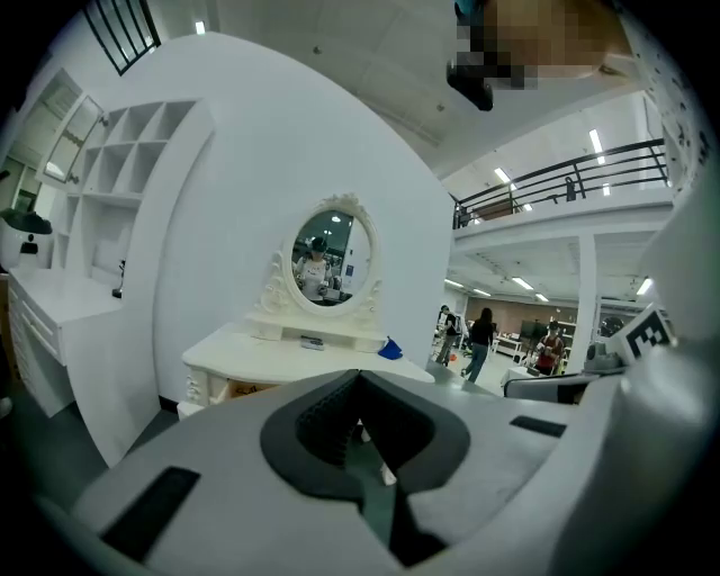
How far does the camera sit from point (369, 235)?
0.993 meters

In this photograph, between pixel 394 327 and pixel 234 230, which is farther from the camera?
pixel 394 327

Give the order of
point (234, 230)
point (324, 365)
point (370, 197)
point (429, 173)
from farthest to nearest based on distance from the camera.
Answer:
point (429, 173) → point (370, 197) → point (234, 230) → point (324, 365)

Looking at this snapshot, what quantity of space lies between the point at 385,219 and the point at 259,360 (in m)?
1.009

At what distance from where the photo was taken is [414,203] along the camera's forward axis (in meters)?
1.129

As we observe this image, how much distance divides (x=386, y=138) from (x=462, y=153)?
475.4cm

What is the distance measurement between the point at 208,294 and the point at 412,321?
4.147 ft

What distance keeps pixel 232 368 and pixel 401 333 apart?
971 mm

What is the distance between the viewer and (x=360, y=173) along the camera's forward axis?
96.6 centimetres

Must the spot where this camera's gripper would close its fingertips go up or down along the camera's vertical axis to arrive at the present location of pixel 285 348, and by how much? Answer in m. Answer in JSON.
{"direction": "down", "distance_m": 0.209}

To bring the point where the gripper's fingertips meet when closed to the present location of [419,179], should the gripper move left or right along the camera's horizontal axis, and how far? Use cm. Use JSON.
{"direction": "right", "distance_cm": 45.6}

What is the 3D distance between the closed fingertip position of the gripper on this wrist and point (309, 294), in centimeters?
85.2

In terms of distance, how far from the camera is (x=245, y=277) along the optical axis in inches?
31.22

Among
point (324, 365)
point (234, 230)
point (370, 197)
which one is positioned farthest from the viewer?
point (370, 197)

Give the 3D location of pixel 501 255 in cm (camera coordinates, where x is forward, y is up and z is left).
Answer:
(313.6, 73.4, -318.7)

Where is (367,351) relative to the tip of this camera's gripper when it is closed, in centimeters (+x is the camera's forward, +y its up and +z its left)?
(77.8, -28.9, -3.6)

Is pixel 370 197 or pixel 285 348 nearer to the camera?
pixel 285 348

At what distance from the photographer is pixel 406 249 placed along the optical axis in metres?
1.109

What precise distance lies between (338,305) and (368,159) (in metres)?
0.984

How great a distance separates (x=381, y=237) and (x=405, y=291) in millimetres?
390

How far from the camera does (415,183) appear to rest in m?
1.132

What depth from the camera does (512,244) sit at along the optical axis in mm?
2330

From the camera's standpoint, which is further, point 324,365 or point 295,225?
point 295,225

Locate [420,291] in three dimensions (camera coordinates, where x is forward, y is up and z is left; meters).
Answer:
(1.176, -0.024, -0.437)

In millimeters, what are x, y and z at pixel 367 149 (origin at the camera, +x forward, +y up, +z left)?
(975, 960, -56)

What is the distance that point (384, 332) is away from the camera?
1060 millimetres

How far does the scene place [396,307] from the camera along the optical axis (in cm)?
109.4
